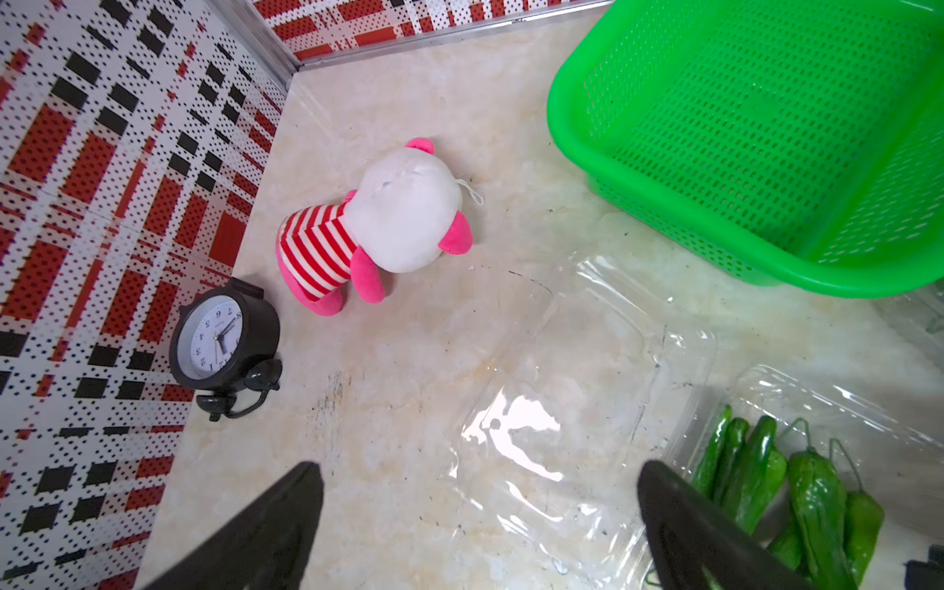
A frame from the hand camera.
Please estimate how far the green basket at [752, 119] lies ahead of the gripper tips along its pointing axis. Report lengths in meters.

0.29 meters

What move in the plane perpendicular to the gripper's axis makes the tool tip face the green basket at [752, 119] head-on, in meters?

right 0.27 meters, then up 0.08 meters

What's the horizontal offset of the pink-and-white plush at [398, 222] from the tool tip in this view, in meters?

left 0.07 meters

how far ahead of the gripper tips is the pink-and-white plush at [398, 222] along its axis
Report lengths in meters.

0.23 meters

